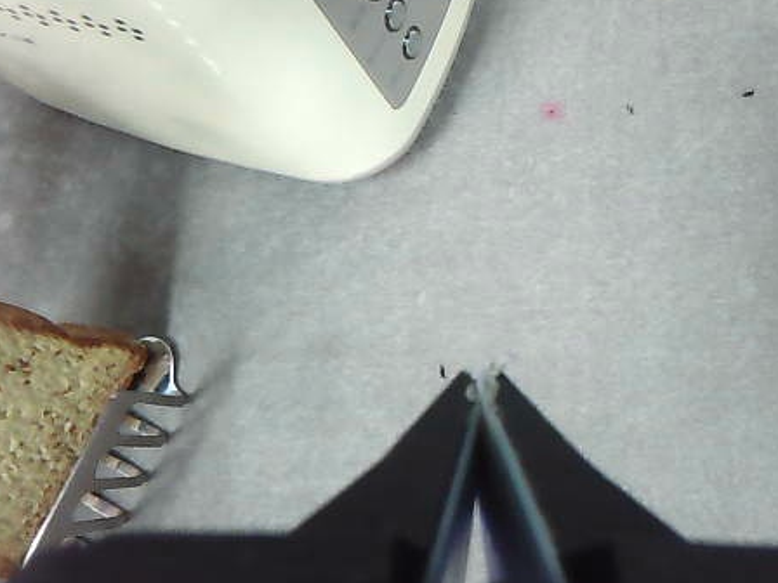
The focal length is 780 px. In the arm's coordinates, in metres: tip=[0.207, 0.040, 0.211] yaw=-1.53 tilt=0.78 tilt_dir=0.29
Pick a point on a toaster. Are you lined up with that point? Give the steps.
Toaster: at (186, 13)
Where the gripper would land, going straight down: (605, 479)
Offset right in the picture ≈ -0.104 m
Offset up in the picture ≈ 0.121 m
Picture right, in the arm's axes = (cos(yaw), sin(yaw)) = (cos(-1.53), sin(-1.53)) = (0.041, -0.999)
Picture up, in the arm's axes = (-sin(yaw), cos(yaw)) = (0.999, 0.041)
Move = offset right × picture right + offset up × picture up = -0.104 × (0.041, -0.999) + 0.121 × (0.999, 0.041) = (0.117, 0.109) m
Goal = tip + move = (0.207, 0.040) + (0.117, 0.109) = (0.324, 0.149) m
Distance to move = √(0.117² + 0.109²) = 0.160 m
Lined up (within 0.02 m)? 0.160 ≥ 0.02, so no
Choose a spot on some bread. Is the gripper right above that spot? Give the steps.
Bread: at (11, 431)
Where the gripper would land, going straight down: (605, 479)
Offset right in the picture ≈ -0.225 m
Offset up in the picture ≈ 0.014 m
Picture right, in the arm's axes = (cos(yaw), sin(yaw)) = (cos(-1.53), sin(-1.53)) = (0.041, -0.999)
Picture up, in the arm's axes = (-sin(yaw), cos(yaw)) = (0.999, 0.041)
Move = offset right × picture right + offset up × picture up = -0.225 × (0.041, -0.999) + 0.014 × (0.999, 0.041) = (0.005, 0.225) m
Goal = tip + move = (0.207, 0.040) + (0.005, 0.225) = (0.212, 0.265) m
Distance to move = √(0.005² + 0.225²) = 0.225 m
Lined up (within 0.02 m)? 0.225 ≥ 0.02, so no
